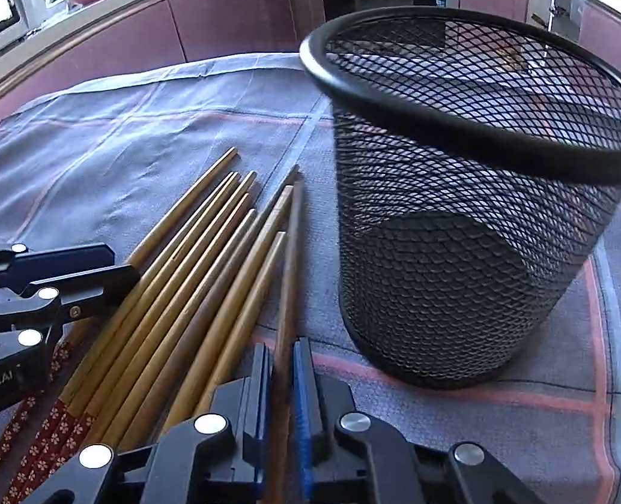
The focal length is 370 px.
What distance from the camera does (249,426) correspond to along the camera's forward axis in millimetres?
80

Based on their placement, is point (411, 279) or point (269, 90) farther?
point (269, 90)

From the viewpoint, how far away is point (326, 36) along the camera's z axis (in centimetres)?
8.0

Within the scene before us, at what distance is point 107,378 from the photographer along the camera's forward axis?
0.122 m

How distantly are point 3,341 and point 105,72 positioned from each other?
2.879 feet

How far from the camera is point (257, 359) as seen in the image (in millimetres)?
109

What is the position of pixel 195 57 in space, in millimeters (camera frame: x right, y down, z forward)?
(-366, -650, 1056)

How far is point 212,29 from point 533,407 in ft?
4.544

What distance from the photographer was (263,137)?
8.82 inches

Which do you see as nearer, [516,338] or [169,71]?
[516,338]

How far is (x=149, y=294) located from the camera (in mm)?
148

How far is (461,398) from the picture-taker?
111 millimetres

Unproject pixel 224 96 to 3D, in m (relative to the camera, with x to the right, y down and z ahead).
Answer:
(-0.064, -0.121, 0.262)

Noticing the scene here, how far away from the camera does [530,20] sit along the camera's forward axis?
139.9 centimetres

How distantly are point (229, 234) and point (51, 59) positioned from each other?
738 mm

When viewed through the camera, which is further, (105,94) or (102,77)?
(102,77)

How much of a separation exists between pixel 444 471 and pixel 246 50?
64.20 inches
